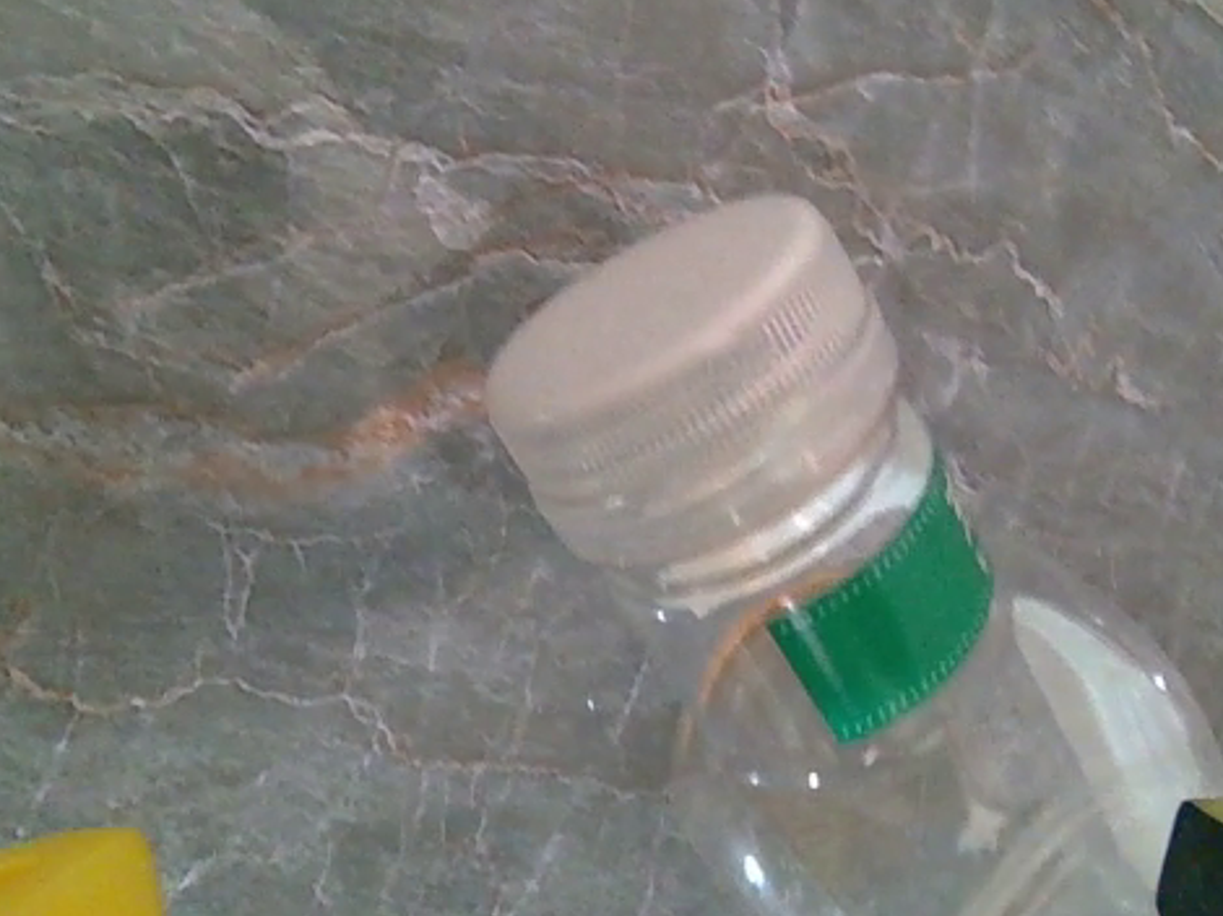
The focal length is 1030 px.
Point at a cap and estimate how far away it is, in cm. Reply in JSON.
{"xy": [698, 383], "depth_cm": 9.1}
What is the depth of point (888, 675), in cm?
10.3
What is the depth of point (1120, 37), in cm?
15.9
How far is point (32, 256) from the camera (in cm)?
10.6
